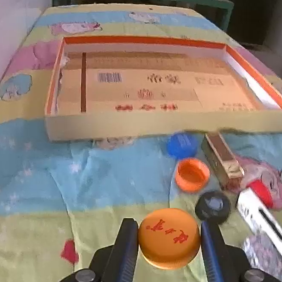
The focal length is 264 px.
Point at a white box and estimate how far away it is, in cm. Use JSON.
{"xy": [268, 231], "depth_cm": 19.1}
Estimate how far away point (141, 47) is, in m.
0.43
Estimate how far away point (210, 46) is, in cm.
45.6
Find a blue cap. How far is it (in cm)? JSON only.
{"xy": [183, 145], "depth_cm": 25.8}
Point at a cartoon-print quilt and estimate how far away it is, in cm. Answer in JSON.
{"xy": [37, 192], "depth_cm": 20.1}
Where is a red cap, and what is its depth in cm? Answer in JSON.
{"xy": [262, 191], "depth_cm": 21.3}
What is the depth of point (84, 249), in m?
0.18
